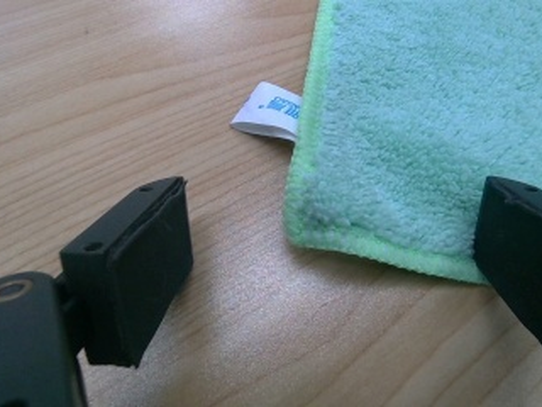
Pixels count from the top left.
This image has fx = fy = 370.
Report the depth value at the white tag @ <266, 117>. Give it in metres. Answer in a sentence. The white tag @ <266, 117> is at a depth of 0.114 m.
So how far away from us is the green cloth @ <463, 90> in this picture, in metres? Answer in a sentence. From the lens, the green cloth @ <463, 90> is about 0.116 m away.
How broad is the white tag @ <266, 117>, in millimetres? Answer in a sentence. Edge to edge, the white tag @ <266, 117> spans 16 mm.
